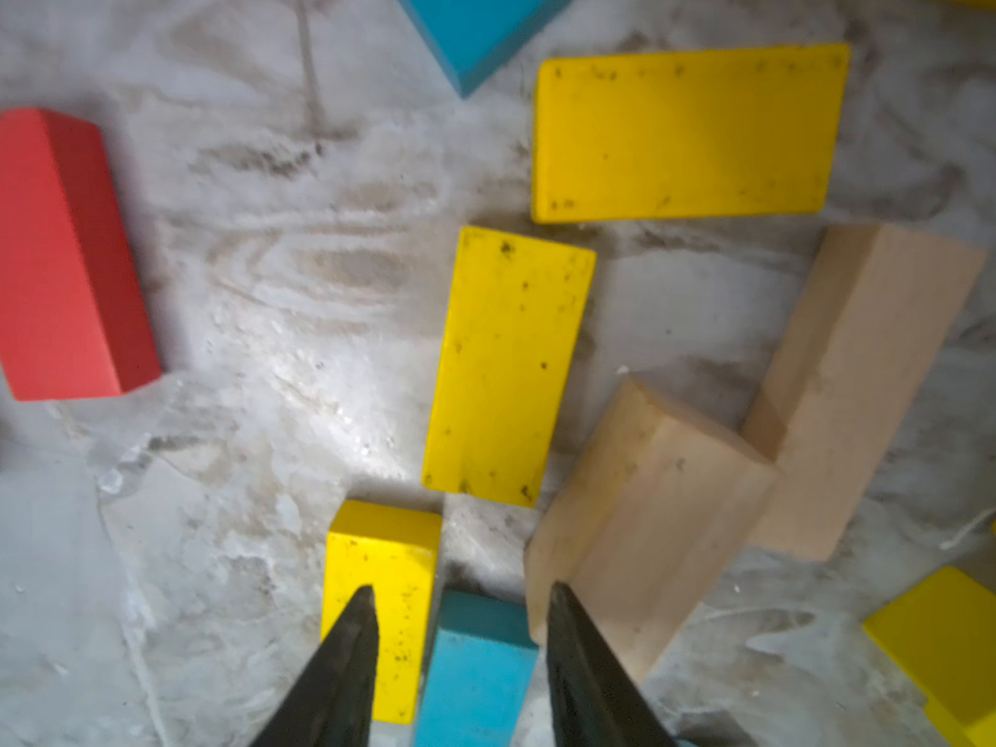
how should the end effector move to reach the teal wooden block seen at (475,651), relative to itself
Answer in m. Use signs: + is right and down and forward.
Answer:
(0.003, 0.033, 0.011)
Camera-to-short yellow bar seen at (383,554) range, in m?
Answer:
0.112
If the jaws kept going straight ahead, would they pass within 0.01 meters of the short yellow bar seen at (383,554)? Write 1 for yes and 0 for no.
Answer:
0
